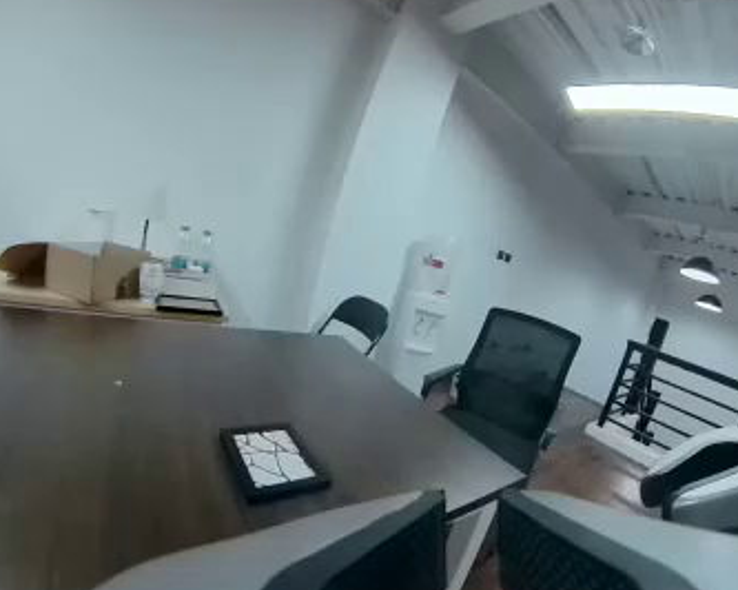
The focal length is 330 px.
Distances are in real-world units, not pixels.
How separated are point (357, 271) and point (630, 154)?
223.5 centimetres

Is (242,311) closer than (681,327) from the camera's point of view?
Yes

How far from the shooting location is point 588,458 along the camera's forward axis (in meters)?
1.738

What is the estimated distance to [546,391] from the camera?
112.1 cm

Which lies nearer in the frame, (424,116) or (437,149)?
(424,116)

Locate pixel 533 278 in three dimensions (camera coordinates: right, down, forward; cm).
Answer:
(153.1, -18.8, 292.2)

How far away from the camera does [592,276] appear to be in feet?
11.215

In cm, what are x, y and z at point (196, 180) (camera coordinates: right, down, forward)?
(-81.6, -52.6, 157.2)

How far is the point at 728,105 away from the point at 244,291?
2.482 m

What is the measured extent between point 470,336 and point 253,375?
231.7 cm

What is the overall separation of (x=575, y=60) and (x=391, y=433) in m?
2.546

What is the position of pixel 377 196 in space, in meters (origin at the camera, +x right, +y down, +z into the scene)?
(0.035, -0.534, 1.844)

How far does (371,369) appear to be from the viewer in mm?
832

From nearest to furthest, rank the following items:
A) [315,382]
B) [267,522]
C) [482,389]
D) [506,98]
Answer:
[267,522]
[315,382]
[482,389]
[506,98]

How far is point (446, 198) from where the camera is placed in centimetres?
227.6

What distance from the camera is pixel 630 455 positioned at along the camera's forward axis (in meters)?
1.695

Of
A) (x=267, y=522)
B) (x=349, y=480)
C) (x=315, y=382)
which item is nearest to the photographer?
(x=267, y=522)

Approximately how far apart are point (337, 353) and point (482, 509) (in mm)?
557

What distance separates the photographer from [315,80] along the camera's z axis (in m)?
1.692

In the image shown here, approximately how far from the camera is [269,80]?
1595 millimetres

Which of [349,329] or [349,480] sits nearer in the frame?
[349,480]

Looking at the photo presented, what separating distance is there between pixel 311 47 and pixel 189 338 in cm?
160.7

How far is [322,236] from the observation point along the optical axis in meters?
1.819
